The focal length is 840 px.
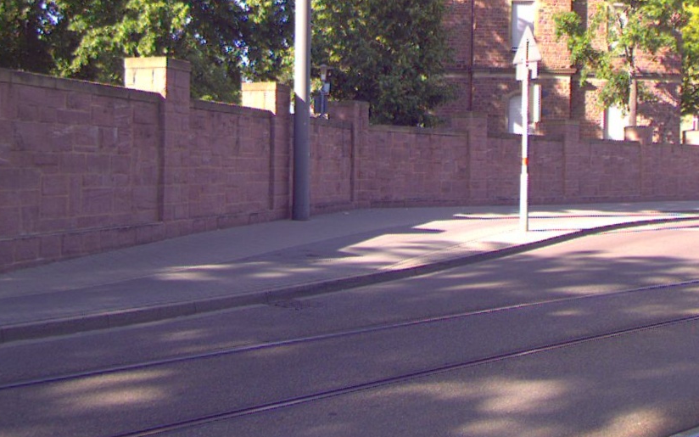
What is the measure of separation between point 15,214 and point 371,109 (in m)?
17.7

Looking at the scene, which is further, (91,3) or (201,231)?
(91,3)

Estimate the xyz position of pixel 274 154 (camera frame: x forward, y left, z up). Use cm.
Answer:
(1678, 152, 125)

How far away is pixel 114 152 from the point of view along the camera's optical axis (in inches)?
461

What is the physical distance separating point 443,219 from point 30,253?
950 centimetres

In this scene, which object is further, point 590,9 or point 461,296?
point 590,9

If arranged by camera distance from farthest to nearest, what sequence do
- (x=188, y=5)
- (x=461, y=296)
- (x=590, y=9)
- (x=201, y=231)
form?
1. (x=590, y=9)
2. (x=188, y=5)
3. (x=201, y=231)
4. (x=461, y=296)

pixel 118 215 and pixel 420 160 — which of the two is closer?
pixel 118 215

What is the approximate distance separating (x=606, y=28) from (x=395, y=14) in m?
16.1

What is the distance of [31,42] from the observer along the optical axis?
36479 millimetres

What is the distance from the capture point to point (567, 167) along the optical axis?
91.8ft

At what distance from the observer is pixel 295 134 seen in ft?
55.3

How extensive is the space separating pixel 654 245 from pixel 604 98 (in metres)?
29.1

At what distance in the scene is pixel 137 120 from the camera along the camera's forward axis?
12.2 metres

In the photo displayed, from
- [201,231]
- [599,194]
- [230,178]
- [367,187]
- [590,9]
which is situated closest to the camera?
[201,231]

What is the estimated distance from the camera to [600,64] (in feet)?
131

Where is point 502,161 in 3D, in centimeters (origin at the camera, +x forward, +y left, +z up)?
(2573, -466, 168)

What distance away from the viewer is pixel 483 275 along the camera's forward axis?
35.6 feet

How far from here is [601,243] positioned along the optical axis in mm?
15146

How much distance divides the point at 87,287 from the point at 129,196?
12.4 ft

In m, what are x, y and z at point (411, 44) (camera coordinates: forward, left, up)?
(25.91, -1.93, 5.24)

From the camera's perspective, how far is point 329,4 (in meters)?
25.7

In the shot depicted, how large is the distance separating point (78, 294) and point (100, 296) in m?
0.21
